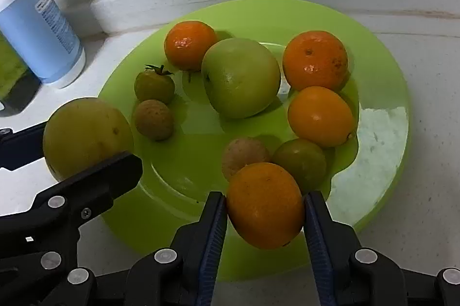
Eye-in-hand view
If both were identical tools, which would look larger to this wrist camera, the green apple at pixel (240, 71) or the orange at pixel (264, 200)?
the orange
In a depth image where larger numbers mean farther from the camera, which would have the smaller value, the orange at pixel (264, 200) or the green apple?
the orange
